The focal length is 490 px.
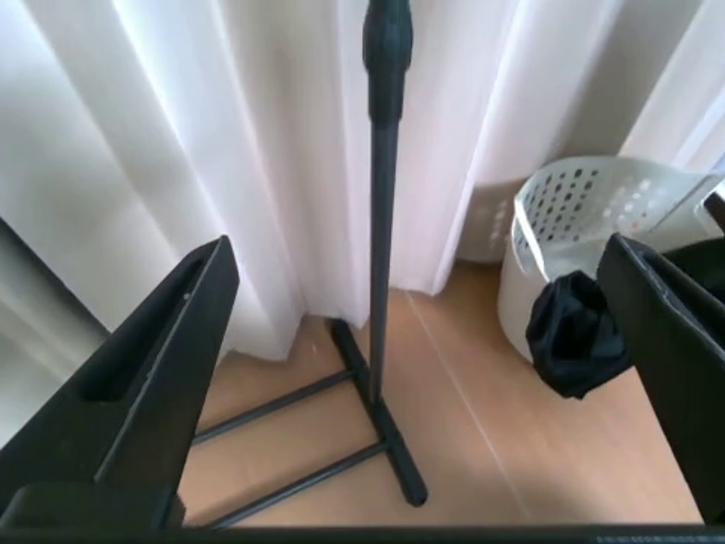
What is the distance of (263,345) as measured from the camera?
0.995 metres

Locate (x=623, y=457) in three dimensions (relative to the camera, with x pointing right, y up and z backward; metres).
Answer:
(0.523, -0.372, -0.970)

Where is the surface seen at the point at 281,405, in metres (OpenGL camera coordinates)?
(-0.166, -0.273, -1.024)

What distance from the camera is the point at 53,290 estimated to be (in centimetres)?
65.2

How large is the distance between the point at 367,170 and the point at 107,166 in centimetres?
32.2

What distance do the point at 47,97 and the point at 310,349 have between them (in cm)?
72.1

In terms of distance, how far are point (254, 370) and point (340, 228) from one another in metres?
0.443

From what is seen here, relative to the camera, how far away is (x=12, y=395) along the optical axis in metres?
0.814

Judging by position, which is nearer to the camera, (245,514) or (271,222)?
(271,222)

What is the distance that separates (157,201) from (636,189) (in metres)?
0.914

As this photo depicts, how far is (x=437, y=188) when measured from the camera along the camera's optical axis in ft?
2.795

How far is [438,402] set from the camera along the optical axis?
3.406 ft

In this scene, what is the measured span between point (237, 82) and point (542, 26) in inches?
16.70

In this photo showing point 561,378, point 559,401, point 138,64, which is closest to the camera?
point 138,64

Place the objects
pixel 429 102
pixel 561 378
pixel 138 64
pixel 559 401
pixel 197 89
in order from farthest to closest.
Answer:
pixel 559 401
pixel 561 378
pixel 429 102
pixel 197 89
pixel 138 64

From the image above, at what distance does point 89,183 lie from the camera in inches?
22.90

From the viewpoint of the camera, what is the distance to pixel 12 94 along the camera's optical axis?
46.7 centimetres

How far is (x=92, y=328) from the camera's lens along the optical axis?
2.442ft

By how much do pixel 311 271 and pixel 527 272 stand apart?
394 mm

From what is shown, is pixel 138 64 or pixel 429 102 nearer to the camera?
pixel 138 64

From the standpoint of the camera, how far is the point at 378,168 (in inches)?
17.12

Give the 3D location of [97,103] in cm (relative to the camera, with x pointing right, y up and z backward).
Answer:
(-27.3, 17.4, -52.1)

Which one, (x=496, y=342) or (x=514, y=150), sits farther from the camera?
(x=496, y=342)
